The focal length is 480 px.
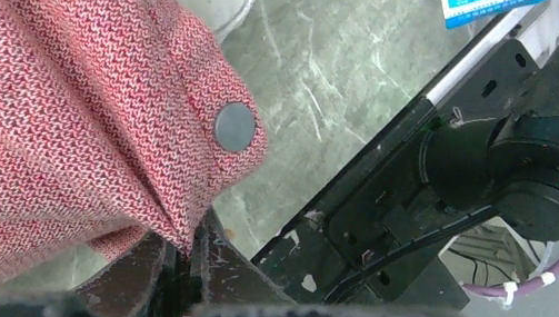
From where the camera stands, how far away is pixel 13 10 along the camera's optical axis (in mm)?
106

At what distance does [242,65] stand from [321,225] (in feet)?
0.368

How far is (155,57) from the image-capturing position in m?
0.115

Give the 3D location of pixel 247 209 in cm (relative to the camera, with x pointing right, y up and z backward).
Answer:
(-2.1, -3.1, -29.6)

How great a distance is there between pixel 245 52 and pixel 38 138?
20.5cm

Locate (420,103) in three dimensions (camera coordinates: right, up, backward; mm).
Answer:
(94, 37, -341)

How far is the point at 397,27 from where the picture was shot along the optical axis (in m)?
0.339

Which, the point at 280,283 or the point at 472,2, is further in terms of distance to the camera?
the point at 280,283

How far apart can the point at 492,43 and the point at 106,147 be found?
328mm

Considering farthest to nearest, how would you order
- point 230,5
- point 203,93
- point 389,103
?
1. point 389,103
2. point 230,5
3. point 203,93

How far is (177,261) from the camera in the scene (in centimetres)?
9.5

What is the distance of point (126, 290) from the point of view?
0.254 feet

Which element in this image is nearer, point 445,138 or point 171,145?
point 171,145

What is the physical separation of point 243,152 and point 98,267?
0.163 metres

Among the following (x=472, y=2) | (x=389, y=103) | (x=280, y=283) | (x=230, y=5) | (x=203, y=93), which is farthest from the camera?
(x=389, y=103)

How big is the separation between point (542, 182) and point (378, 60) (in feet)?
0.464

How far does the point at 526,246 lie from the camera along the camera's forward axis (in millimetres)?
365

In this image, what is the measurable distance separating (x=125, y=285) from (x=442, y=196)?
0.272m

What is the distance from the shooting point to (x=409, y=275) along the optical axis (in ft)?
1.071

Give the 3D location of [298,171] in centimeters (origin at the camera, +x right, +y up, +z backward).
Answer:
(1.1, -0.8, -30.9)

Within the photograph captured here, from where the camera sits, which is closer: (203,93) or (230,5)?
(203,93)

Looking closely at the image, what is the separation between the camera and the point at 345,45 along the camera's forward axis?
0.324 metres

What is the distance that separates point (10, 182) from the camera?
108 mm
